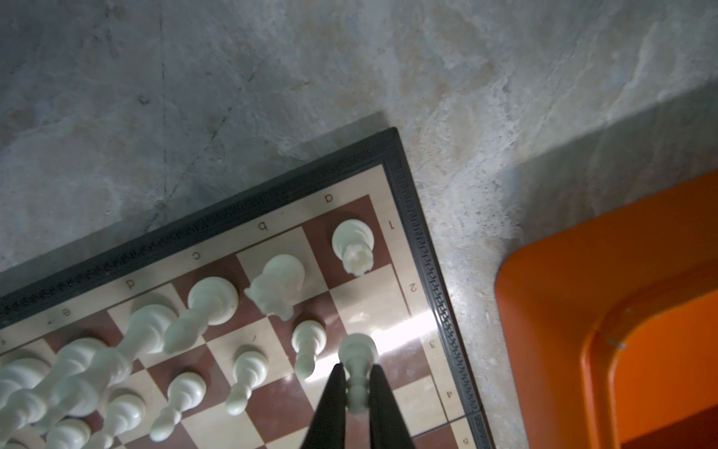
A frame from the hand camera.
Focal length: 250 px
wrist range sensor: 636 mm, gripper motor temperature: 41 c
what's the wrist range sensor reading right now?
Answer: the wrist range sensor reads 636 mm.
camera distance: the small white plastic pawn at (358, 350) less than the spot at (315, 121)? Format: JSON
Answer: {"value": true}
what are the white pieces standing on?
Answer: a checkered chess board
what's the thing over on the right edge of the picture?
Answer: an orange plastic container
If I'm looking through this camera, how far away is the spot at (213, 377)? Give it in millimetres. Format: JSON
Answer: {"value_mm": 122}
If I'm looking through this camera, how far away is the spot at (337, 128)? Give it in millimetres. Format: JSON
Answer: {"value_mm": 116}
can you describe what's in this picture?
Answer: a dark gripper is at a white pawn on a chess board with other white pieces, with an orange container beside it on a grey marbled surface.
